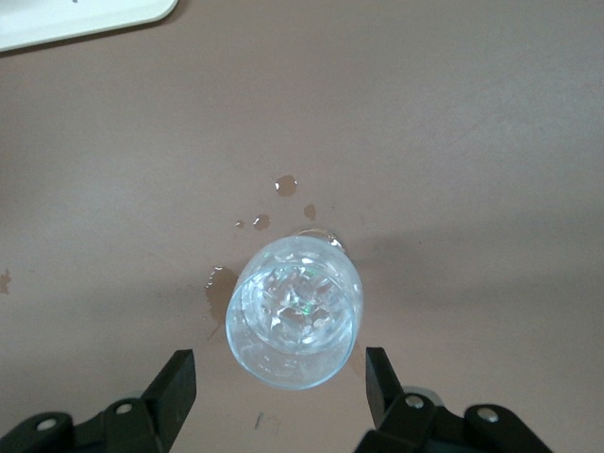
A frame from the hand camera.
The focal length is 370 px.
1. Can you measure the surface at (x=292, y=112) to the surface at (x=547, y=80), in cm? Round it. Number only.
24
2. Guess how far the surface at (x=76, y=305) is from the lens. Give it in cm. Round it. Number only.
40
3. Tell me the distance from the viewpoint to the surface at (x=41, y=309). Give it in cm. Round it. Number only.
40
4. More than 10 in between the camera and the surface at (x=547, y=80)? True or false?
true
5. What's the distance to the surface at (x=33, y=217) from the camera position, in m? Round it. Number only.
0.40
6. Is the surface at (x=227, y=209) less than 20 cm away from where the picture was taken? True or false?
false
